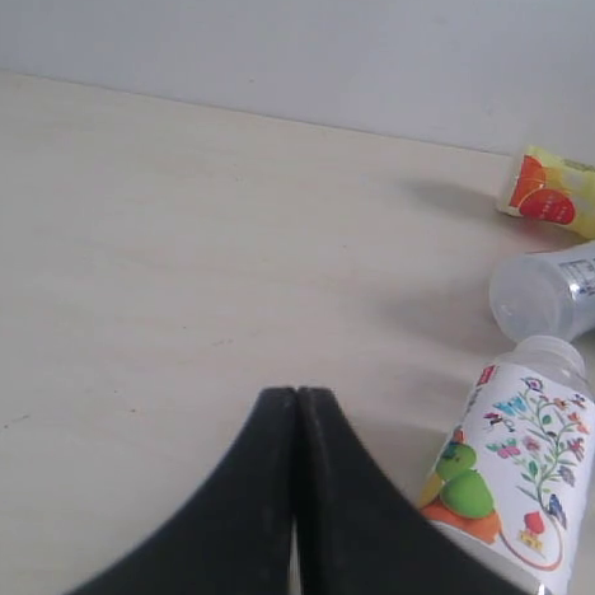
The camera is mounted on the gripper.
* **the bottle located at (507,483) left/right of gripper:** right
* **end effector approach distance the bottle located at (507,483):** 4 inches
